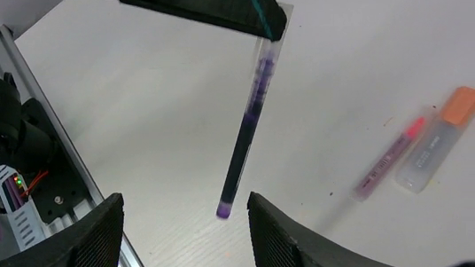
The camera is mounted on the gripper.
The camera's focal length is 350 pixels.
Robot, is the orange-ended stubby cap under 20 inches from your finger tips? Answer yes or no. yes
